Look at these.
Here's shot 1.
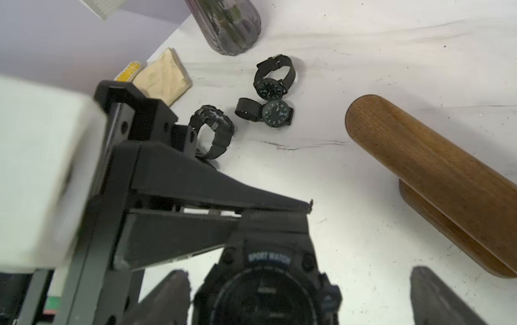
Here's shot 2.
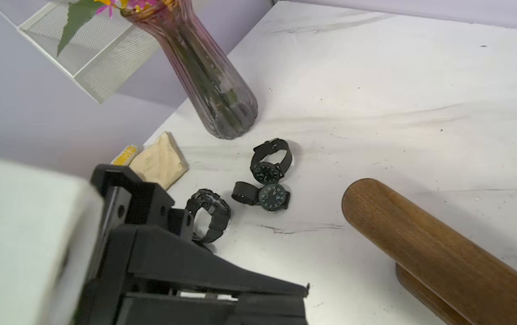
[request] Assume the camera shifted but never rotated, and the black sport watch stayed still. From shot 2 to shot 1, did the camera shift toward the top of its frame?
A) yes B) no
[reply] B
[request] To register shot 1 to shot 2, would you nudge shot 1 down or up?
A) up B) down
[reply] B
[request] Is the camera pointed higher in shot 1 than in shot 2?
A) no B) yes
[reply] A
